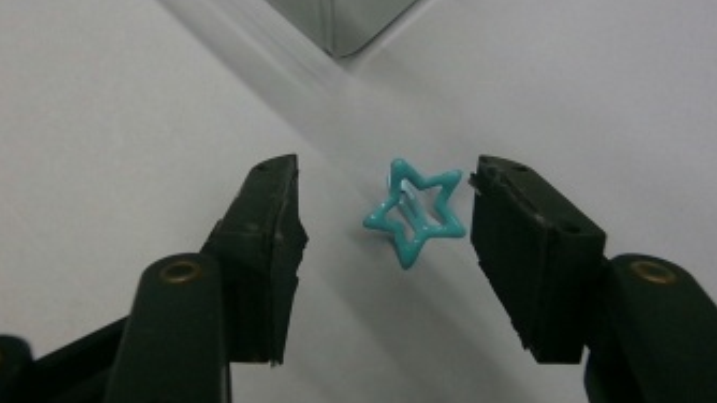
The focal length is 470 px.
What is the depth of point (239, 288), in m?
0.07
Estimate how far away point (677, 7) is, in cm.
15.2
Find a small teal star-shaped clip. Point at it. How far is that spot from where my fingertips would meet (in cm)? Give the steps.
Where the fingertips would meet: at (383, 191), depth ≈ 11.2 cm
Small teal star-shaped clip: at (447, 228), depth ≈ 12.8 cm
Ahead = object depth − fingertip depth = 12.8 − 11.2 = 1.6 cm
Right of the fingertips ≈ 1.9 cm
Down from the fingertips ≈ 1.1 cm
Straight-line distance = √(ahead² + right² + down²) = √(1.6² + 1.9² + 1.1²) = 2.7 cm
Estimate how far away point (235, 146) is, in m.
0.14
